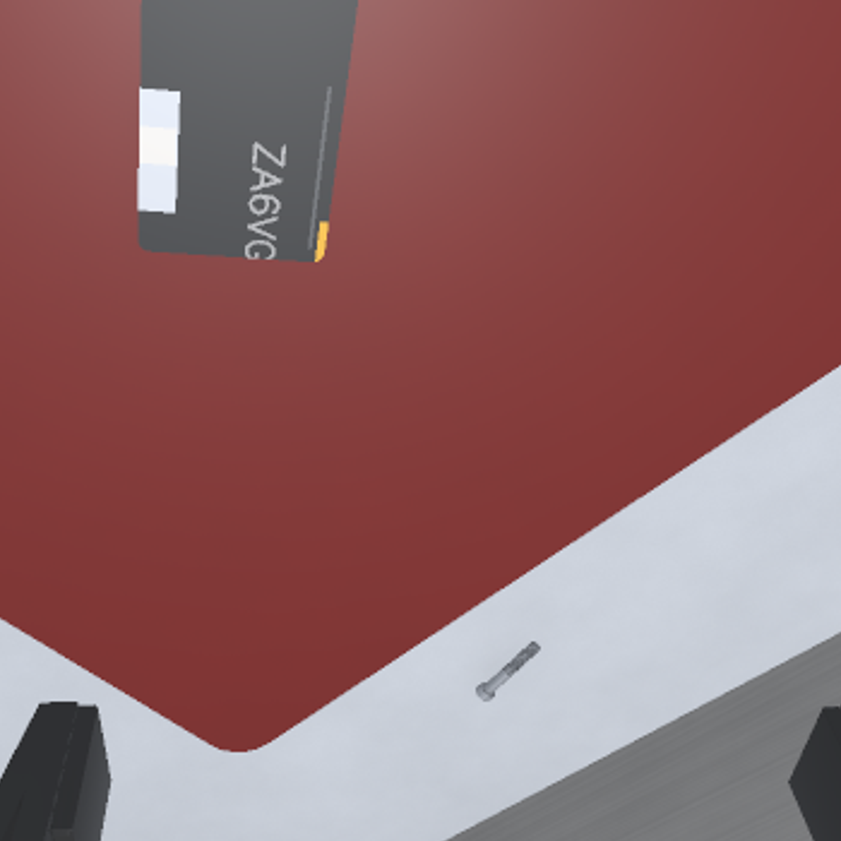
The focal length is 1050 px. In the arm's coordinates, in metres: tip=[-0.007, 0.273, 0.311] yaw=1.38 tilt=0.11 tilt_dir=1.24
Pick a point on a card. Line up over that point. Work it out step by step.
Card: pixel (241, 106)
Where the gripper would land: (281, 91)
Offset right in the image ≈ -0.010 m
Offset up in the image ≈ -0.004 m
Image right, in the arm's axes = (cos(yaw), sin(yaw)) = (cos(1.38), sin(1.38)) = (0.190, 0.982)
Image up, in the arm's axes = (-sin(yaw), cos(yaw)) = (-0.982, 0.190)
Move = offset right × image right + offset up × image up = -0.010 × (0.190, 0.982) + (-0.004) × (-0.982, 0.190) = (0.002, -0.011) m
New position = tip + move = (-0.007, 0.273) + (0.002, -0.011) = (-0.005, 0.262) m
Distance to move = √(0.002² + (-0.011)²) = 0.011 m
Already lined up (within 0.02 m)? 0.011 < 0.02, so yes
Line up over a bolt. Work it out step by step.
Bolt: pixel (505, 671)
Where the gripper would land: (281, 91)
Offset right in the image ≈ 0.089 m
Offset up in the image ≈ -0.231 m
Image right, in the arm's axes = (cos(yaw), sin(yaw)) = (cos(1.38), sin(1.38)) = (0.190, 0.982)
Image up, in the arm's axes = (-sin(yaw), cos(yaw)) = (-0.982, 0.190)
Move = offset right × image right + offset up × image up = 0.089 × (0.190, 0.982) + (-0.231) × (-0.982, 0.190) = (0.244, 0.044) m
New position = tip + move = (-0.007, 0.273) + (0.244, 0.044) = (0.237, 0.317) m
Distance to move = √(0.244² + 0.044²) = 0.248 m
Already lined up (within 0.02 m)? 0.248 ≥ 0.02, so no
